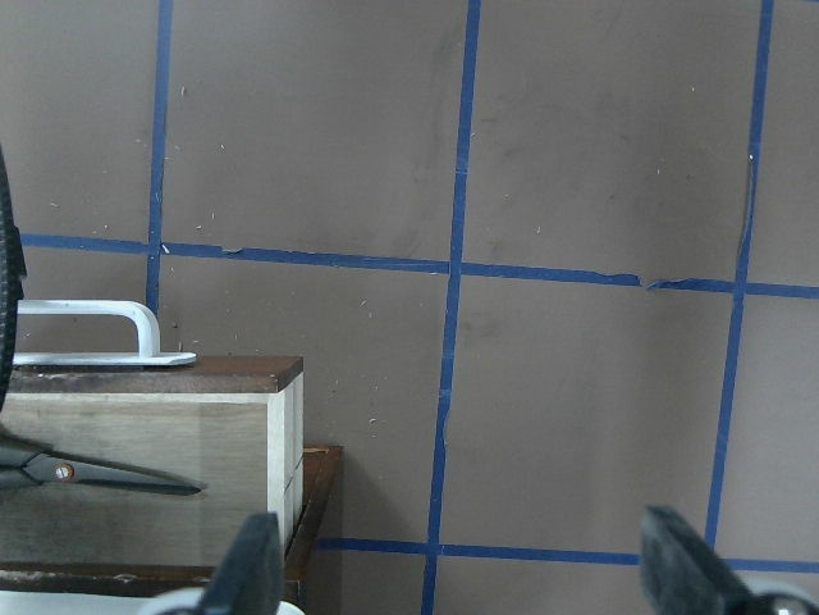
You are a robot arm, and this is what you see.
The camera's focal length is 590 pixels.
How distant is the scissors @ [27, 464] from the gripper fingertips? That's about 274 millimetres.
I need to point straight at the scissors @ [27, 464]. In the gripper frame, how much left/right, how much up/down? Move the gripper 222 millimetres to the left and 43 millimetres down.
